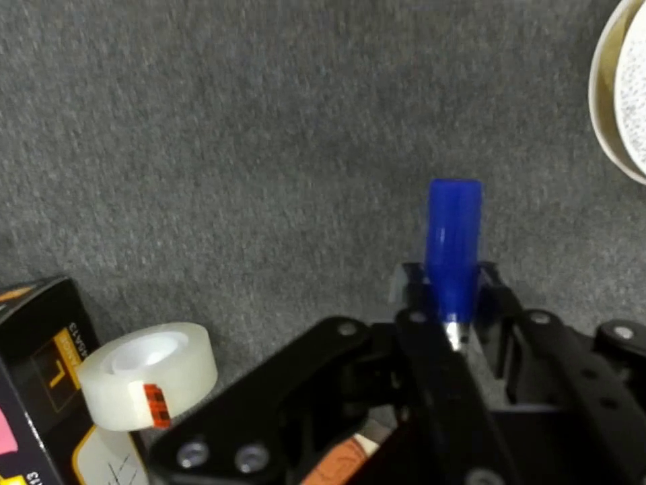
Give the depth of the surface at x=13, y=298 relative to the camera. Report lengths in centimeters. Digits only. 21.7
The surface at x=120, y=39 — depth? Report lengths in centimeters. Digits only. 20.8
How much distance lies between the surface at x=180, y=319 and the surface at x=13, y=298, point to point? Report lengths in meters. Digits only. 0.067
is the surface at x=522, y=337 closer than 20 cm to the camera yes
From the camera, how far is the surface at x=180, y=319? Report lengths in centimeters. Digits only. 24.6
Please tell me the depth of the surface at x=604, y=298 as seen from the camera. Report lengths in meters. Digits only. 0.233
